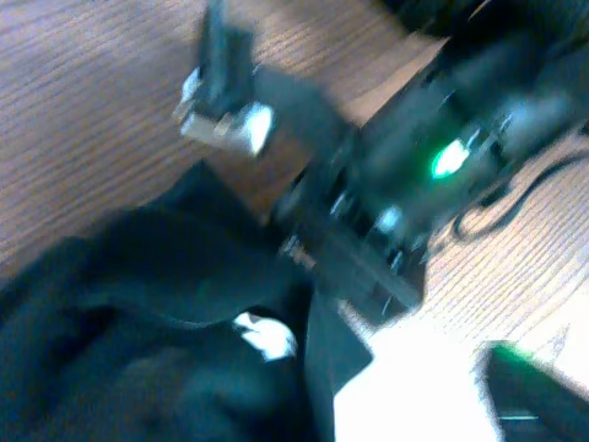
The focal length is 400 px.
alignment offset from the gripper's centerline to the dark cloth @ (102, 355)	Left 121 millimeters and down 83 millimeters.
